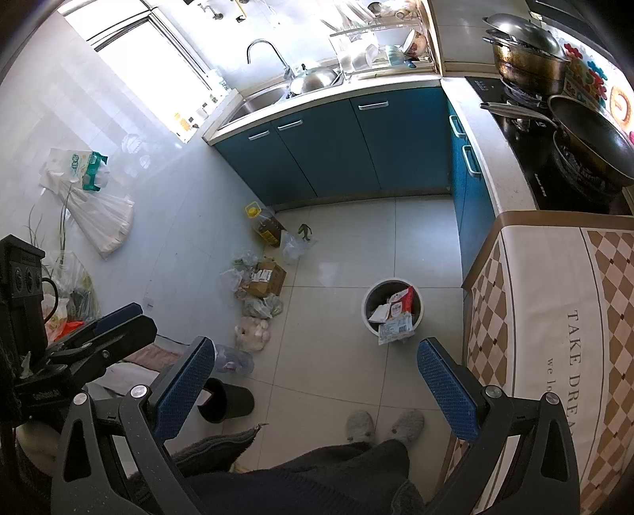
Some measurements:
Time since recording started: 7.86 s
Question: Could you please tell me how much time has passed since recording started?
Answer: 7.86 seconds have passed since recording started.

Question: How far is the surface at (384,286) from the surface at (392,313), in cm? No need to be exact. Just the number.
Answer: 13

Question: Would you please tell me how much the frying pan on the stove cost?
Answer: The photo can't tell us its price.

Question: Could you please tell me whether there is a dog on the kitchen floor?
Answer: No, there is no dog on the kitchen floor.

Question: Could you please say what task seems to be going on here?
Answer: Possibly tidying the kitchen or handling rubbish.

